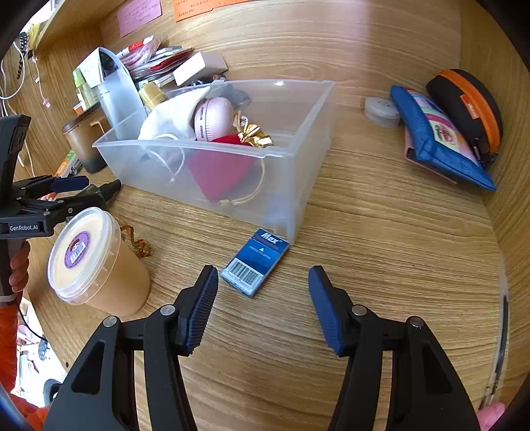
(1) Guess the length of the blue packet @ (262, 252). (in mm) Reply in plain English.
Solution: The longest measurement of the blue packet @ (262, 252) is around 47 mm.
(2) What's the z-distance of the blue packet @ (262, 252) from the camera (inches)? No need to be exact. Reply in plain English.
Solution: Seen from the camera, the blue packet @ (262, 252) lies at a depth of 6 in.
